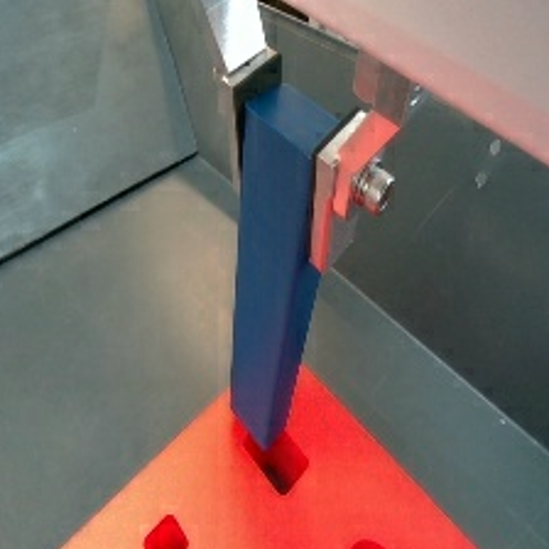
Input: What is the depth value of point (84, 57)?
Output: About 43.7 centimeters.
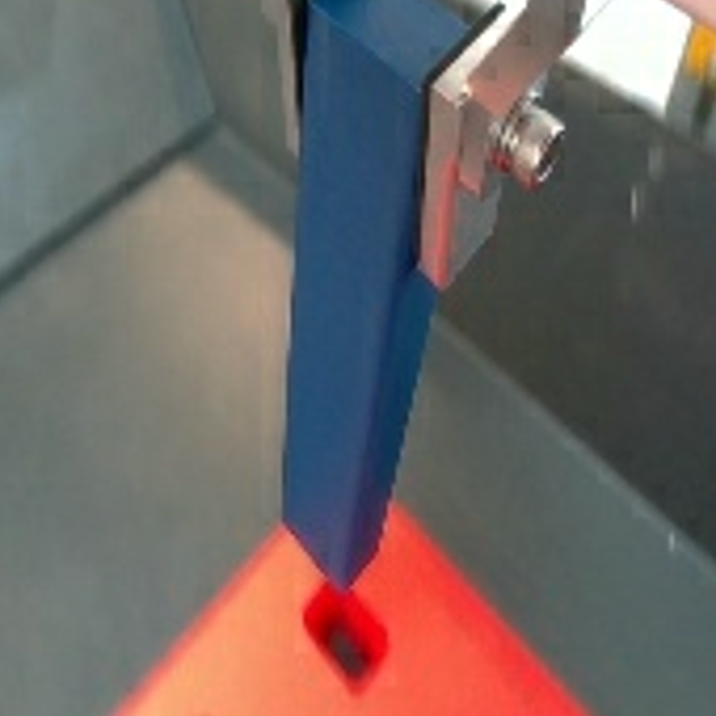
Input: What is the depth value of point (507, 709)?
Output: About 27.6 centimeters.
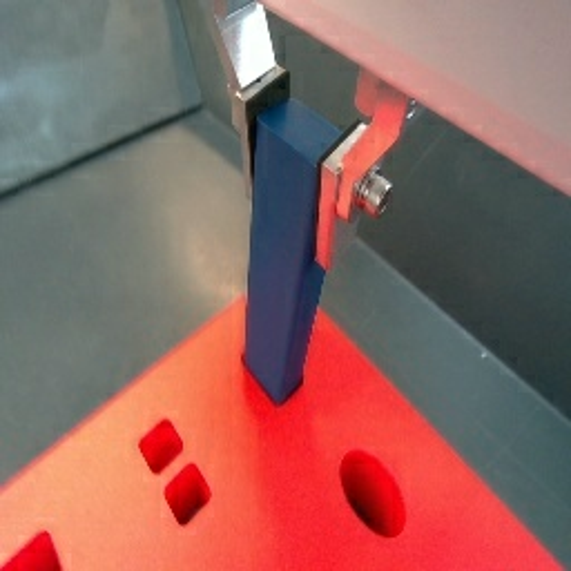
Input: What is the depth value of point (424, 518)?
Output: About 17.3 centimeters.
